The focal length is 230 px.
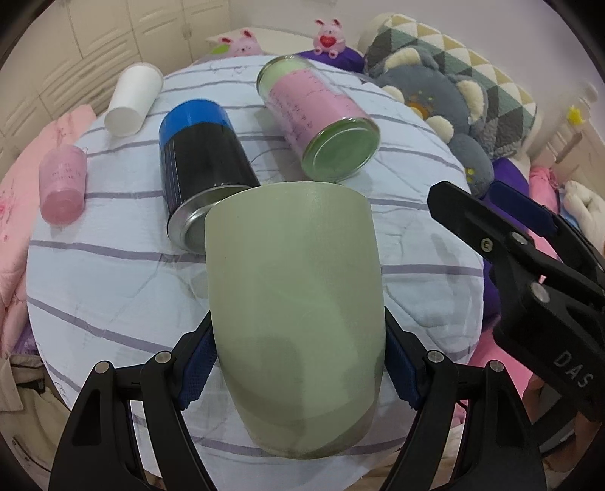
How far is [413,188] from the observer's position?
187 mm

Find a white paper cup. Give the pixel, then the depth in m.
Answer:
(132, 98), 0.174 m

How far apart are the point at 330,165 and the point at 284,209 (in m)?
0.106

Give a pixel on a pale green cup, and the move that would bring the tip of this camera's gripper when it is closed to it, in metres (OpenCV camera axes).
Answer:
(295, 302), offset (0.000, -0.018, -0.058)

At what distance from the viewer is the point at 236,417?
0.363ft

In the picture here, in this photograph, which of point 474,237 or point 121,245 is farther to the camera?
point 121,245

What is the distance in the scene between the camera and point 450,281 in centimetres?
15.2

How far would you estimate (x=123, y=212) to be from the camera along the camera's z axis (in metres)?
0.166

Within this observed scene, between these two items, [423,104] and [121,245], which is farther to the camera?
[423,104]

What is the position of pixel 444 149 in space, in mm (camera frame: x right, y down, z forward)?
(177, -119, 221)

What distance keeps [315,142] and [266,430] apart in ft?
0.520

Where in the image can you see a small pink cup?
[62,181]

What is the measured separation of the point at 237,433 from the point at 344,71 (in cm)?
44.2

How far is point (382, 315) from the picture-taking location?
0.089 meters

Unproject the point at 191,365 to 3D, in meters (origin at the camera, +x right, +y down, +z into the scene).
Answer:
(-0.038, 0.042, 0.069)

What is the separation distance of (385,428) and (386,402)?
0.064 feet

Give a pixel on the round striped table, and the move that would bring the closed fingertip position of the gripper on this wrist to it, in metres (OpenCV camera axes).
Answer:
[114, 271], offset (-0.146, -0.016, 0.013)

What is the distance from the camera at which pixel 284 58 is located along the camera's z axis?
17.4cm

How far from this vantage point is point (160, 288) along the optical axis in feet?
0.466

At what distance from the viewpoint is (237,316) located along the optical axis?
7.6 centimetres
